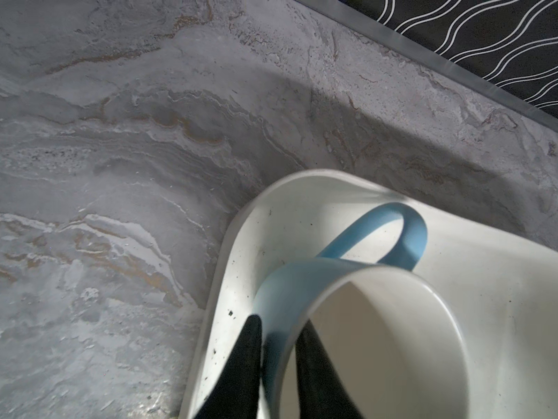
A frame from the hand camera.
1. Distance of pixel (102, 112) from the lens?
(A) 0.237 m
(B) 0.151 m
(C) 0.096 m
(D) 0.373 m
B
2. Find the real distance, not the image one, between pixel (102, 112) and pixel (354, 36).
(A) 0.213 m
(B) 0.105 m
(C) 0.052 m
A
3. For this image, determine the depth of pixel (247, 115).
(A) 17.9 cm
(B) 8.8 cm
A
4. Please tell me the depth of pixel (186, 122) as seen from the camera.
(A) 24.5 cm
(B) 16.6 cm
B
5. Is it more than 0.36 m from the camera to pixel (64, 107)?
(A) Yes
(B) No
B
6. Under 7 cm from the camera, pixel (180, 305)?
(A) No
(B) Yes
A
